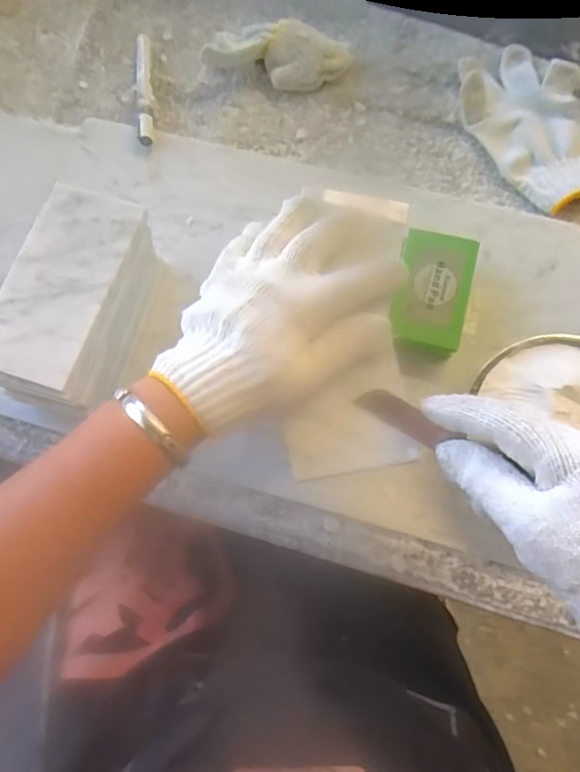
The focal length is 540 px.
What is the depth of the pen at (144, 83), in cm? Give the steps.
Edge pixels: (141, 33), (147, 146)
Real span parallel to the image plane ≈ 11.3 cm
Apparent span = √((147 - 141)² + (146 - 33)²) = 113 px
Depth = focal length · real span / apparent span = 540 · 11.3 / 113 = 54.0 cm
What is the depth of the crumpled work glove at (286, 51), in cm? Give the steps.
Edge pixels: (217, 32), (340, 77)
Real span parallel to the image plane ≈ 12.9 cm
Apparent span = √((340 - 217)² + (77 - 32)²) = 131 px
Depth = focal length · real span / apparent span = 540 · 12.9 / 131 = 53.2 cm
